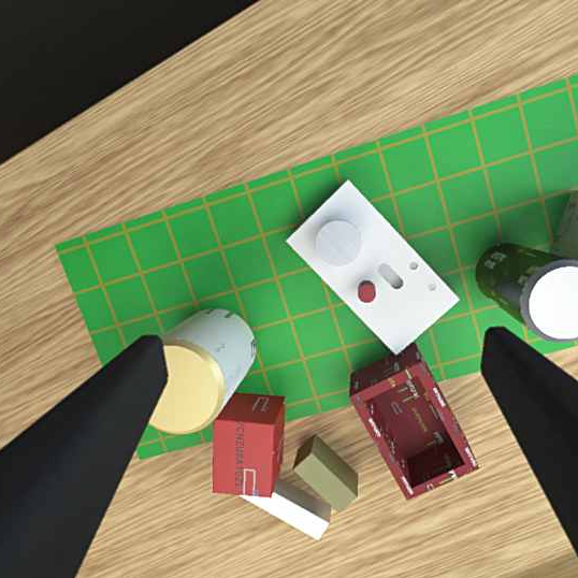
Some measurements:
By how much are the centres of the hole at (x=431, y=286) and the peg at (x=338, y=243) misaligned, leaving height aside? About 9 centimeters
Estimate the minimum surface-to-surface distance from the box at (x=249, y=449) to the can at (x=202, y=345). About 1 centimeter
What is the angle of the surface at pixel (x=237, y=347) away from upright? About 0 degrees
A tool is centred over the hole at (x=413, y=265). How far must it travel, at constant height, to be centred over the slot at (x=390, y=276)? About 2 centimeters
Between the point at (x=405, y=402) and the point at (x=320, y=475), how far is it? About 10 centimeters
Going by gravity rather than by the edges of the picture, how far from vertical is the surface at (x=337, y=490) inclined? About 90 degrees
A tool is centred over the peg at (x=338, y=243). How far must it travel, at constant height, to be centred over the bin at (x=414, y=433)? About 17 centimeters
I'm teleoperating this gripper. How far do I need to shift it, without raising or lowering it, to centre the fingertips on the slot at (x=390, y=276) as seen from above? About 4 centimeters
